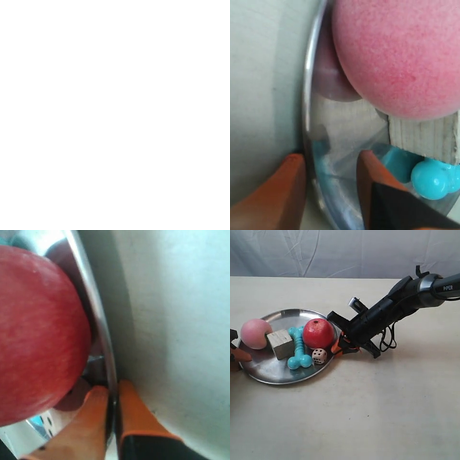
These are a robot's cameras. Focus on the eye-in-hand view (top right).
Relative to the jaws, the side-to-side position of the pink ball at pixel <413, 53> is 3 centimetres to the right.
